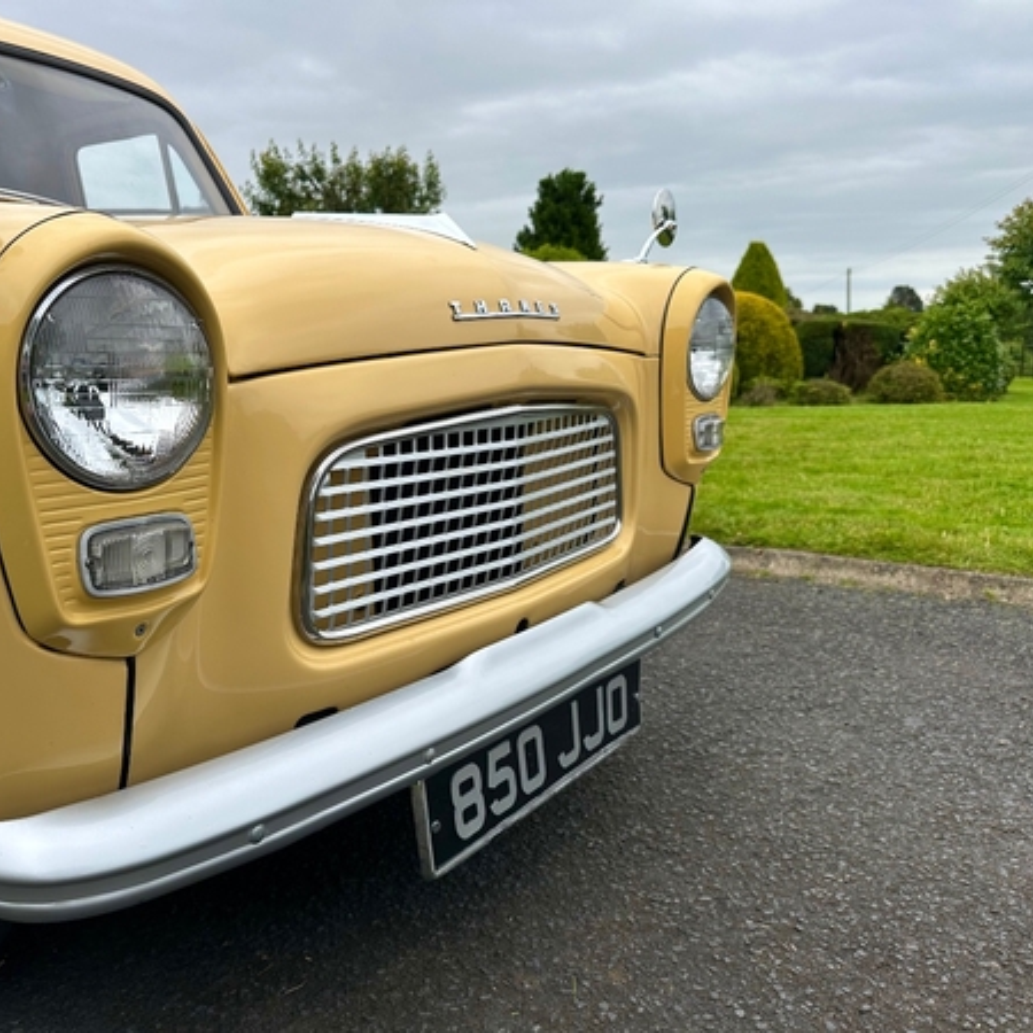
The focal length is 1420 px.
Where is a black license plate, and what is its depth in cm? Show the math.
Pixel: (522, 770)
Edge pixels: (418, 843), (639, 682)
Size in the image = sqrt((639 - 418)^2 + (843 - 682)^2) = 273 px
True size: about 32.3 cm
Depth = focal length * true size / size in the image = 1420 * 32.3 / 273 = 168.0 cm
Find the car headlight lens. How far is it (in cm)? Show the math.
Pixel: (115, 379)
Edge pixels: (102, 269), (129, 490)
Size in the image = sqrt((129 - 102)^2 + (490 - 269)^2) = 223 px
True size: about 20.4 cm
Depth = focal length * true size / size in the image = 1420 * 20.4 / 223 = 129.9 cm
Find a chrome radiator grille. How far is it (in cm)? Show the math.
Pixel: (455, 513)
Edge pixels: (304, 575), (616, 448)
Size in the image = sqrt((616 - 304)^2 + (575 - 448)^2) = 337 px
True size: about 39.5 cm
Depth = focal length * true size / size in the image = 1420 * 39.5 / 337 = 166.4 cm
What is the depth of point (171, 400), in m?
1.334
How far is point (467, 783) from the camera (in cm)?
160.9
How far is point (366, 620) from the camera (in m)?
1.581
